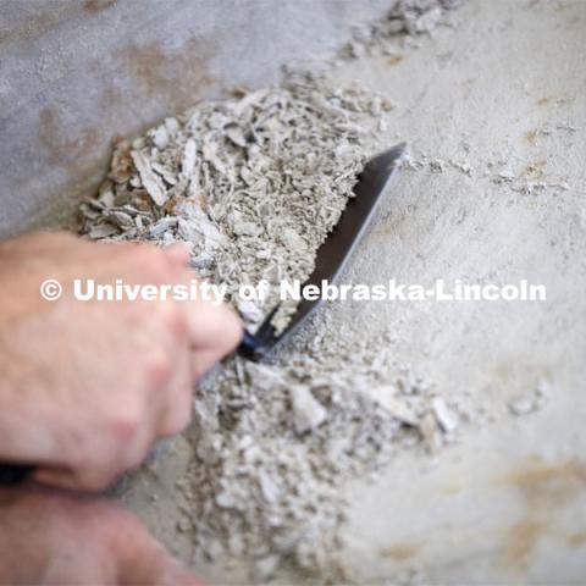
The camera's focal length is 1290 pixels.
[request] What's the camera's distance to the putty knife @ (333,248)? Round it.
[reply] About 23 inches
